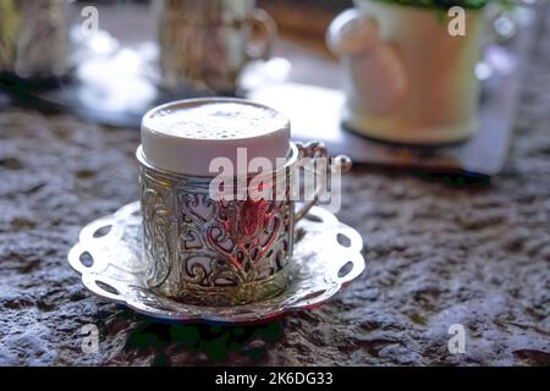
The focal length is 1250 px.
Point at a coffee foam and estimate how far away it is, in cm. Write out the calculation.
Pixel: (216, 121)
Opposite edges: (148, 121), (286, 121)
Size in the image = 286 - 148 = 138 px
Real size: about 5.3 cm
Distance = focal length * real size / size in the image = 1250 * 5.3 / 138 = 48.0 cm
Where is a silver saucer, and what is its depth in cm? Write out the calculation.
Pixel: (127, 268)
Opposite edges: (71, 265), (362, 270)
Size in the image = sqrt((362 - 71)^2 + (270 - 265)^2) = 291 px
Real size: about 11.6 cm
Distance = focal length * real size / size in the image = 1250 * 11.6 / 291 = 49.8 cm
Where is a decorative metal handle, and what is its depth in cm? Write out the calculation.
Pixel: (320, 175)
Opposite edges: (300, 219), (324, 144)
Size in the image = sqrt((324 - 300)^2 + (219 - 144)^2) = 79 px
Real size: about 3.2 cm
Distance = focal length * real size / size in the image = 1250 * 3.2 / 79 = 50.6 cm
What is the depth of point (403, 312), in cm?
50.8
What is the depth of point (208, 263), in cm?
47.1
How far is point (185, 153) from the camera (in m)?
0.457
